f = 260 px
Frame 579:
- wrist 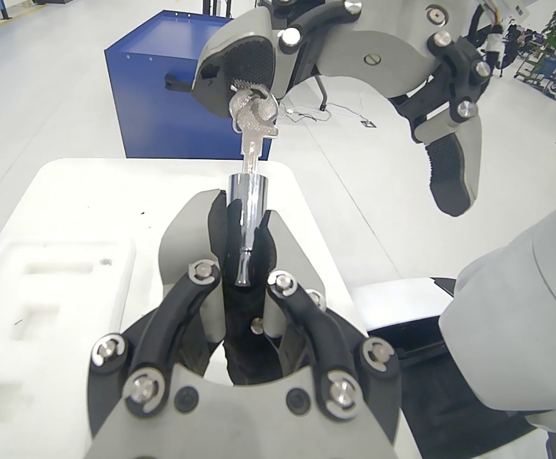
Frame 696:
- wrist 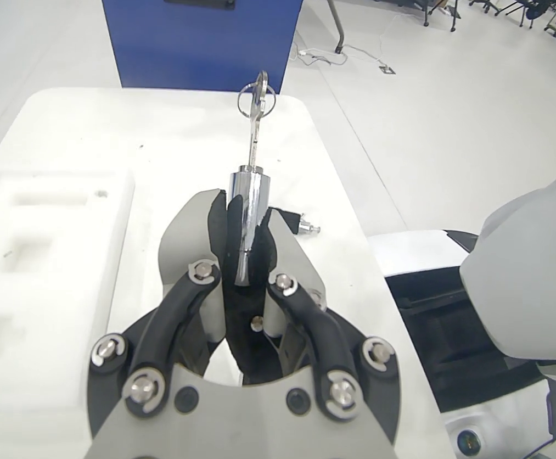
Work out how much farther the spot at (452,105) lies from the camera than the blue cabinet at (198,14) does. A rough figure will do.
Around 1735 mm
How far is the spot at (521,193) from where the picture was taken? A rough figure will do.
Around 1770 mm
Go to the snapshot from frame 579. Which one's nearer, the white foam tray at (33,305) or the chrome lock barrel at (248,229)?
The chrome lock barrel
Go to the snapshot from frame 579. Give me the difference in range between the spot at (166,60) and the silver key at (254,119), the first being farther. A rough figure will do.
Around 398 mm
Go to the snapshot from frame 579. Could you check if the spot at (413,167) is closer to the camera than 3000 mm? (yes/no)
Yes
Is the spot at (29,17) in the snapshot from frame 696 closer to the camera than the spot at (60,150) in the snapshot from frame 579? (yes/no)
No
